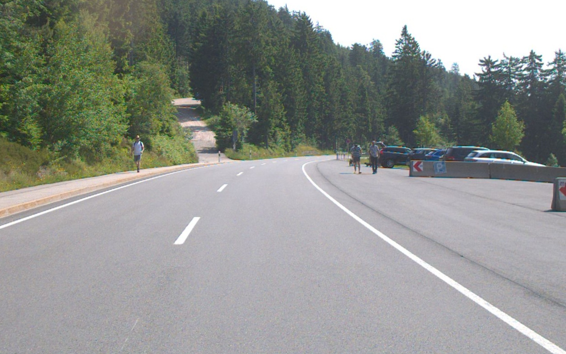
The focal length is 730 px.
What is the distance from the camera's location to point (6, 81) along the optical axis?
2974cm

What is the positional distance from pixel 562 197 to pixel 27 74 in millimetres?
21784

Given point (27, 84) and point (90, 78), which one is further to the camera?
point (90, 78)

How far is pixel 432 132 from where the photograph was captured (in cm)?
6771

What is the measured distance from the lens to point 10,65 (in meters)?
30.5

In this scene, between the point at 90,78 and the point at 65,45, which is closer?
the point at 65,45

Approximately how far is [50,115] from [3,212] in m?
19.3

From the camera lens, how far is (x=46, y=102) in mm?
32667

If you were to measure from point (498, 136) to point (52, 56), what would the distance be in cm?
3070

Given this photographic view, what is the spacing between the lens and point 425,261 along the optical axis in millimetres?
10017

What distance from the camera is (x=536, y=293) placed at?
802 centimetres

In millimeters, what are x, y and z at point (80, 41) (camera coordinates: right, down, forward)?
(-10978, -6962, 38728)

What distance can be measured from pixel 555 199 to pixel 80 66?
74.6 feet

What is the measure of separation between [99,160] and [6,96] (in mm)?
8773

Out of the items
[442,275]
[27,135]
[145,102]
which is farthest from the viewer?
[145,102]

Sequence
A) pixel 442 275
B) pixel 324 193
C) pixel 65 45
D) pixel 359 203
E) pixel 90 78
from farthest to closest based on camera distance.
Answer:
pixel 90 78
pixel 65 45
pixel 324 193
pixel 359 203
pixel 442 275

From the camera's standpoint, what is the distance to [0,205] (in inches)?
616

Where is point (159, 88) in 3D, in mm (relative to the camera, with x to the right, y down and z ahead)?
(-9073, -6178, 52730)

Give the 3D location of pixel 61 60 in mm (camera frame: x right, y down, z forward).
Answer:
(-10015, -5025, 32355)

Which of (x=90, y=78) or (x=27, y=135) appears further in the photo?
(x=90, y=78)

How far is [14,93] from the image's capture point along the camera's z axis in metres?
29.7

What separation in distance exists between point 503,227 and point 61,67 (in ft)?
76.9

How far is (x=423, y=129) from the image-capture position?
67886 mm
